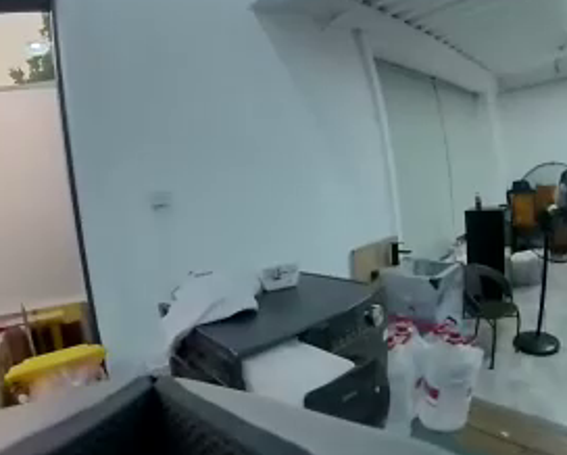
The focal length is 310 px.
From the camera's viewpoint, the farther of the surface at (413, 128) and the surface at (157, 140) is the surface at (413, 128).
Along the camera's viewing axis, the surface at (234, 67) is one hundred seventy-three centimetres out.
The estimated depth of the surface at (101, 224) from the camera is one hundred twenty-four centimetres.
Looking at the surface at (36, 247) and the surface at (322, 328), the camera sits closer to the surface at (322, 328).
The distance from the camera to the surface at (48, 389) is eighty centimetres.
Going straight from the surface at (322, 328) to the surface at (157, 140) covers one hundred fourteen centimetres.
